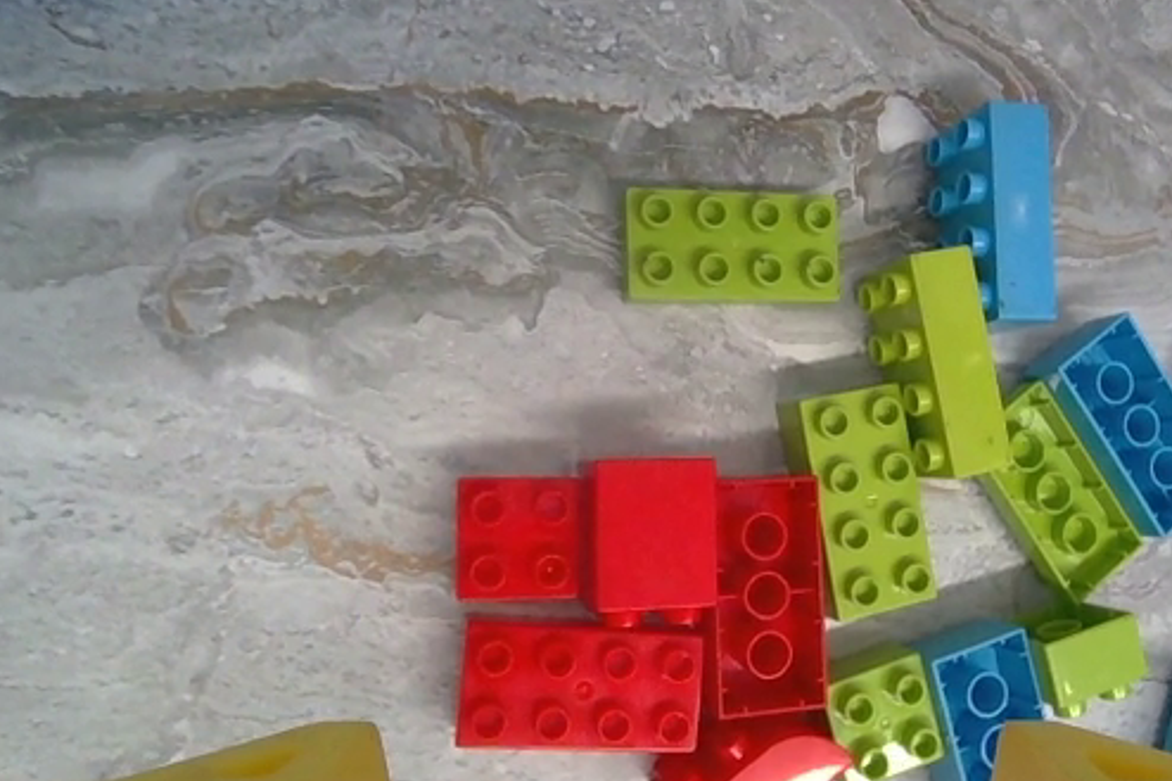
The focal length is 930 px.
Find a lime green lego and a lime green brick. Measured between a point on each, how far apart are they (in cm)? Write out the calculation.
Lime green lego: pixel (703, 245), depth ≈ 26.6 cm
Lime green brick: pixel (931, 345), depth ≈ 25.9 cm
Difference across the image ≈ 7.0 cm
Depth difference = 26.6 − 25.9 = 0.7 cm
Total distance = √(difference across the image² + depth difference²) = √(7.0² + 0.7²) = 7.0 cm
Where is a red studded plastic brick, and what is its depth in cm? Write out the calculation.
Pixel: (582, 684)
Edges: (462, 682), (702, 687)
Size in the image = √((702 − 462)² + (687 − 682)²) = 240 px
Physical size ≈ 6.3 cm
Distance from the camera = focal length × physical size ÷ size in the image = 930 × 6.3 ÷ 240 = 24.4 cm
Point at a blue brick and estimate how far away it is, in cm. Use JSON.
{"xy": [1135, 428], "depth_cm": 29.2}
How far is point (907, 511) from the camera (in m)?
0.261
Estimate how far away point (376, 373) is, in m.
0.252
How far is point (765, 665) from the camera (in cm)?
25.5
